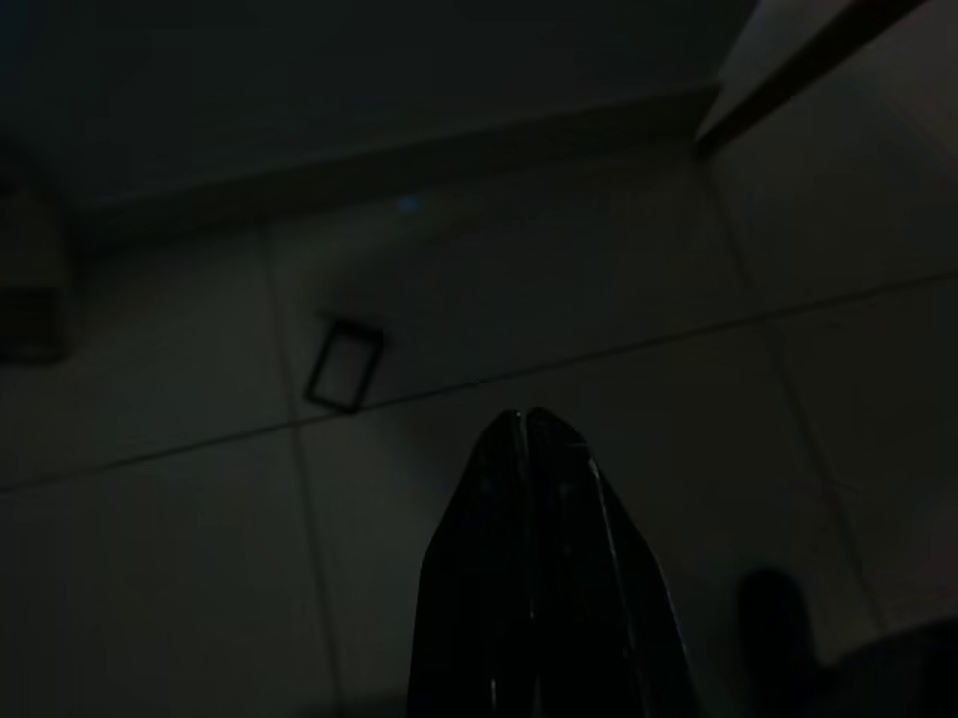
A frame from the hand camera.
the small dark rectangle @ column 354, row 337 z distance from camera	28.9 inches
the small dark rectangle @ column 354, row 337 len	4.3 inches
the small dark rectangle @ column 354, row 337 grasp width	2.8 inches
